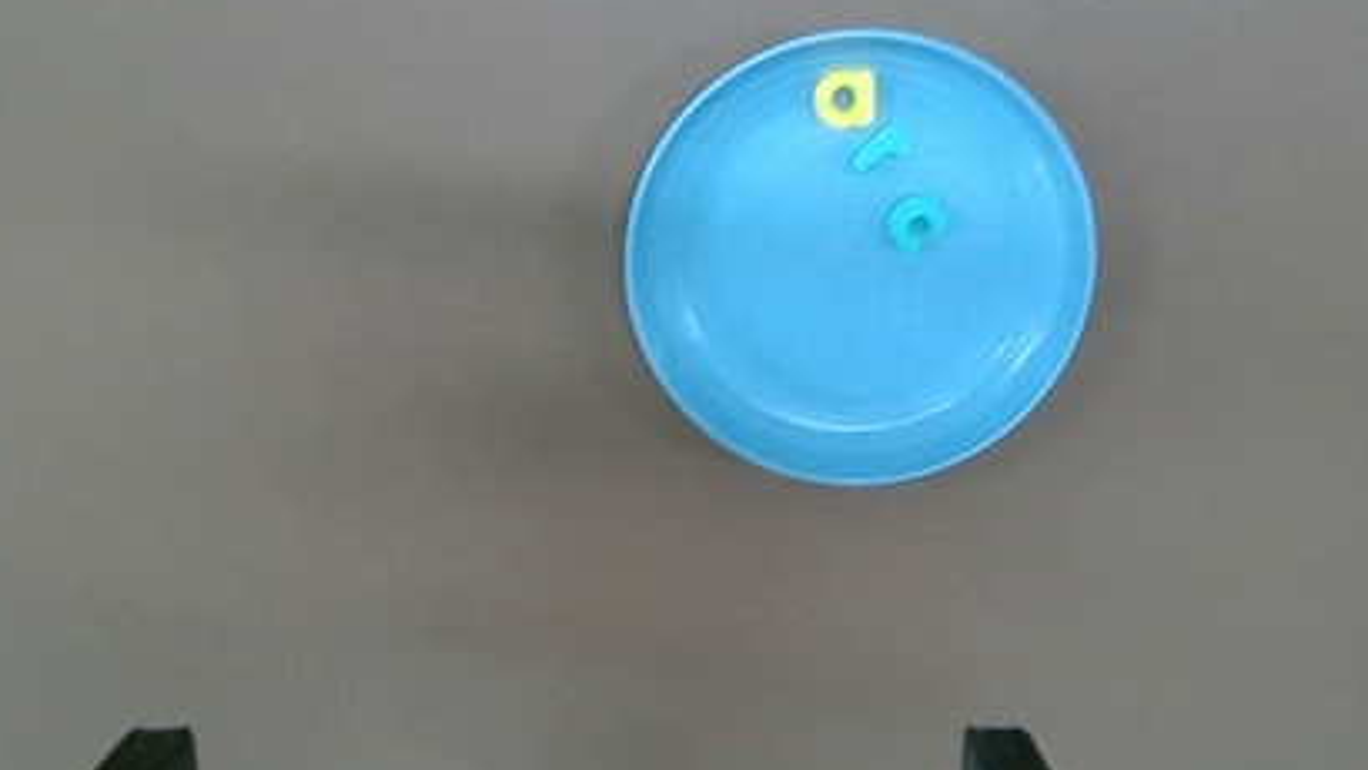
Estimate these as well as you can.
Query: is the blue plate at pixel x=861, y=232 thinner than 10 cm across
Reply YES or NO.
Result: NO.
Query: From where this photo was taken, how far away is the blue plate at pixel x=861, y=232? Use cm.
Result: Approximately 56.4 cm.
